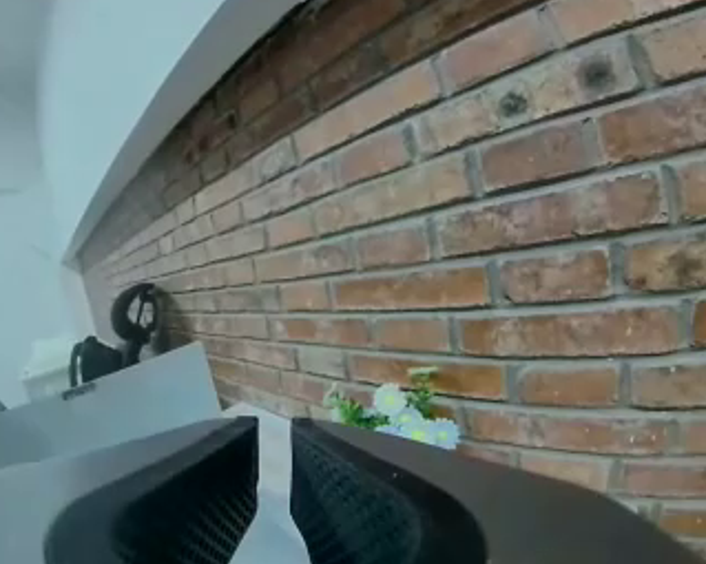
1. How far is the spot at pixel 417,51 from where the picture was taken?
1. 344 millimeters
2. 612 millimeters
1
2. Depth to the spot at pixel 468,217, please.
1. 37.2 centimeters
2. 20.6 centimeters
1
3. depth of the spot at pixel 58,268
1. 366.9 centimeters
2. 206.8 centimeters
2
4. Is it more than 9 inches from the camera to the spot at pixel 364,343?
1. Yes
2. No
1
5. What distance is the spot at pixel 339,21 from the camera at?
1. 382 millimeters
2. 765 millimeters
1
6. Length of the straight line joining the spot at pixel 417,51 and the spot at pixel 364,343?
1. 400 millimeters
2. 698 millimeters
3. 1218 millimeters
1
